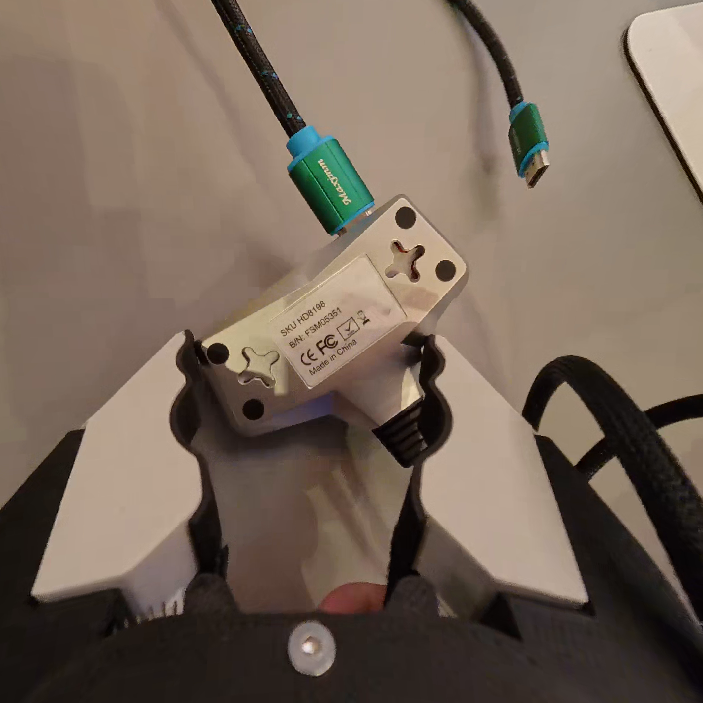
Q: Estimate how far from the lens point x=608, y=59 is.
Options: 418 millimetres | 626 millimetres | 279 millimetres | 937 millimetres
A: 279 millimetres
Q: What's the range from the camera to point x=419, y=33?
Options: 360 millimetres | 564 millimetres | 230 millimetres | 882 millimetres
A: 230 millimetres
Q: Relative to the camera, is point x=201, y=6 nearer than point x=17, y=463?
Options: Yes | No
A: No
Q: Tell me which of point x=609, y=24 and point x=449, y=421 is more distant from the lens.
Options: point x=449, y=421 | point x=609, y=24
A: point x=609, y=24
